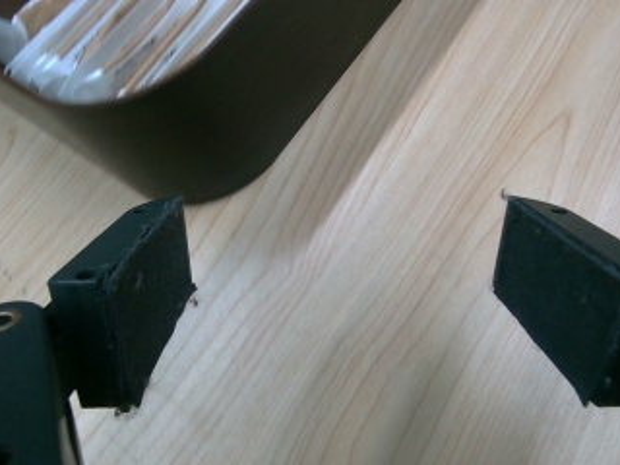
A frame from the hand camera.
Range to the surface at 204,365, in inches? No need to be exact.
About 6 inches.
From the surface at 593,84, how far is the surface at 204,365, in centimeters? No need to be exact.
About 18 centimeters.
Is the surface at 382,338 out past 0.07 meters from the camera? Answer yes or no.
Yes.
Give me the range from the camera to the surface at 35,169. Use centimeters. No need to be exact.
About 20 centimeters.
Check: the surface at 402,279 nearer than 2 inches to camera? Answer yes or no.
No.
